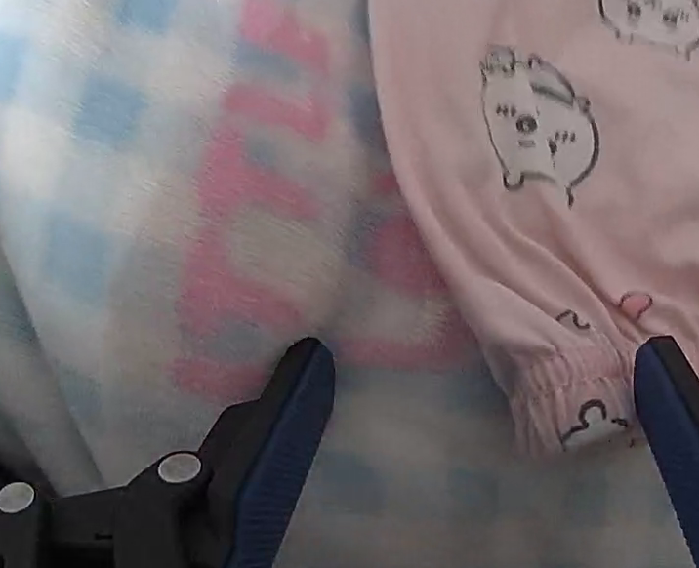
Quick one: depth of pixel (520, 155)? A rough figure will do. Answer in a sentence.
Pixel (520, 155) appears at a camera distance of 14 cm.
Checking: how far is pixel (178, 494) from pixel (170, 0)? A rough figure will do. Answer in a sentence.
The distance of pixel (178, 494) from pixel (170, 0) is about 10 cm.
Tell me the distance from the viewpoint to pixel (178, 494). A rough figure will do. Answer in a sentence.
Pixel (178, 494) has a depth from the camera of 8 cm.
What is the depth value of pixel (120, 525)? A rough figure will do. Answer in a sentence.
The range from the camera to pixel (120, 525) is 7 cm.
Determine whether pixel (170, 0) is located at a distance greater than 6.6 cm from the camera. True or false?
true
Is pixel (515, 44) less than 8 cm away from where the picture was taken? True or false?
false
